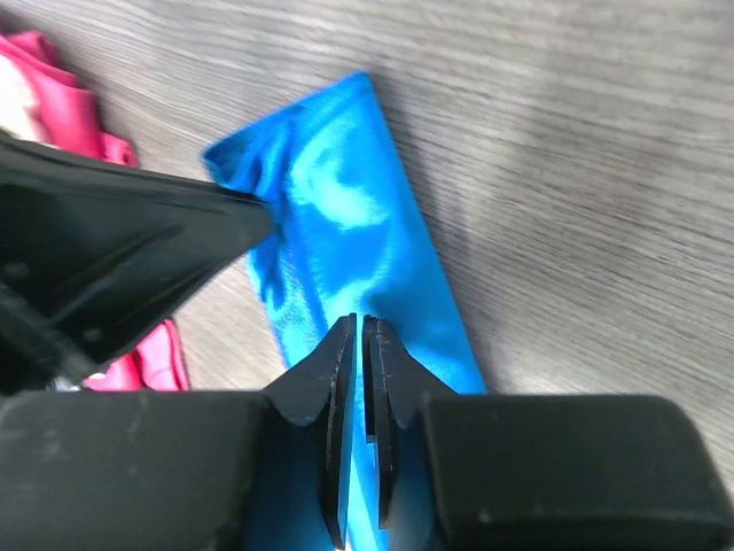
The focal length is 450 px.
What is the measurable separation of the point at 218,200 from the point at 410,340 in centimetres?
8.2

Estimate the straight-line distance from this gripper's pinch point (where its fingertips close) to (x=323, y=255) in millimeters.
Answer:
34

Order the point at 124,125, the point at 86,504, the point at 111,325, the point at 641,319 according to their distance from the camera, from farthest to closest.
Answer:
the point at 124,125 > the point at 111,325 > the point at 641,319 > the point at 86,504

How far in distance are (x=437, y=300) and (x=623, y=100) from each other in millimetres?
76

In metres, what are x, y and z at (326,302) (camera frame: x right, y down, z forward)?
(-0.016, 0.010, 0.172)

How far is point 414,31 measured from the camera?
13.0cm

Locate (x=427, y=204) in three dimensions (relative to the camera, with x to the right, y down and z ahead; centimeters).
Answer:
(1.9, -2.3, 14.8)

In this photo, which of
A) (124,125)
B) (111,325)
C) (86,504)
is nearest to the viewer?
(86,504)

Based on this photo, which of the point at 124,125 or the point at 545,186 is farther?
the point at 124,125

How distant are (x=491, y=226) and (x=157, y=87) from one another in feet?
0.595

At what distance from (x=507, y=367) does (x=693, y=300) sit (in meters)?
0.059

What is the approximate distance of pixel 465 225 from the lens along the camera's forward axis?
0.467ft

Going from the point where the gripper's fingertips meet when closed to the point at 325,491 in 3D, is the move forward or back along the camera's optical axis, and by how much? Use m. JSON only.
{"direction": "back", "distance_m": 0.070}

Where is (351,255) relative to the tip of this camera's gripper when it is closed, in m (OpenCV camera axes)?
(-0.003, -0.025, 0.009)

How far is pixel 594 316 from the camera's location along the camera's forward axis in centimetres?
12.7

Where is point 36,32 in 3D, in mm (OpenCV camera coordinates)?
(-195, -142, 261)

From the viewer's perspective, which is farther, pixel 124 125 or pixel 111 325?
pixel 124 125

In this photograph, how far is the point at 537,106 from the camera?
0.117 m

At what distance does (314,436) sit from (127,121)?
0.247 m

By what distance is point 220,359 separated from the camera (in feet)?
0.919

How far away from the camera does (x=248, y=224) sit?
0.544 ft

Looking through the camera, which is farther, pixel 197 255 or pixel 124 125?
pixel 124 125

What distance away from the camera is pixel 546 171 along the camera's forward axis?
0.121 metres

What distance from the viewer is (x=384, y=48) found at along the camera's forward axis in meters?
0.138

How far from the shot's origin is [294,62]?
0.530 feet

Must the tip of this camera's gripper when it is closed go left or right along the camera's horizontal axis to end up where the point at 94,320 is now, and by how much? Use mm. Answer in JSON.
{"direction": "left", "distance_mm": 88}

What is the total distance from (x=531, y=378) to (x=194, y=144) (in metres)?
0.183
